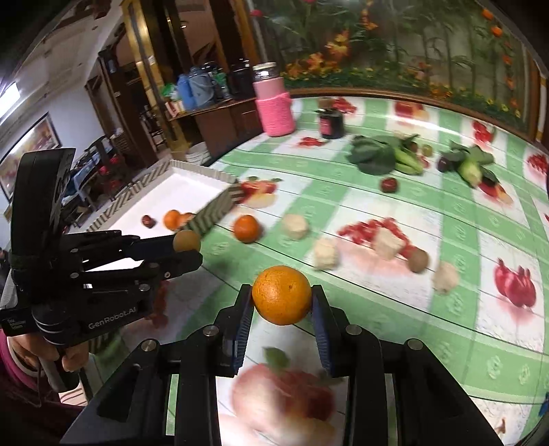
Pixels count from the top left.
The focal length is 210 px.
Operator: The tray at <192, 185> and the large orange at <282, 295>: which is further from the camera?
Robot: It would be the tray.
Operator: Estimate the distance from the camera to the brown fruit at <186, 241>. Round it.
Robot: That's 7 inches.
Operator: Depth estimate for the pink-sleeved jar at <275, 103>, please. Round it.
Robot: Approximately 16 inches.
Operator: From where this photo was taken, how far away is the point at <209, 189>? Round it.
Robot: Maybe 13 inches.
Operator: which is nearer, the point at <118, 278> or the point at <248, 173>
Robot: Pretty sure it's the point at <118, 278>.
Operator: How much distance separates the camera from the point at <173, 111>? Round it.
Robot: It's roughly 61 inches from the lens.
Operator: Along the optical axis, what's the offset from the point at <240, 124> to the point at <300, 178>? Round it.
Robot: -40 inches, approximately.
